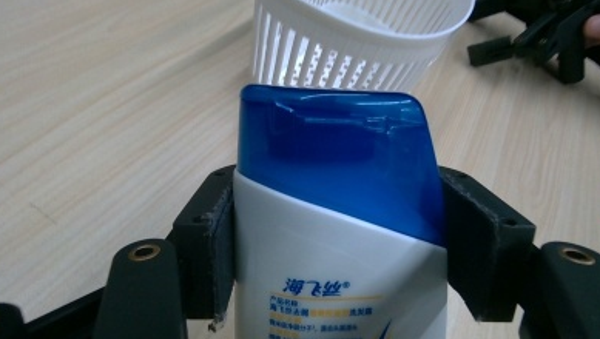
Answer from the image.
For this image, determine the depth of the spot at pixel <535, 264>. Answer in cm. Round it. 7 cm
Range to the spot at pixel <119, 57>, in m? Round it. 0.24 m
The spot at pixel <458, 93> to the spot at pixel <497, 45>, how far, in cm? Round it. 7 cm
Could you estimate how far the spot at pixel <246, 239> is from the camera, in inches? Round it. 3 in
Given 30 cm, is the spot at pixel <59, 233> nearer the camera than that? yes
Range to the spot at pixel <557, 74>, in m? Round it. 0.39 m
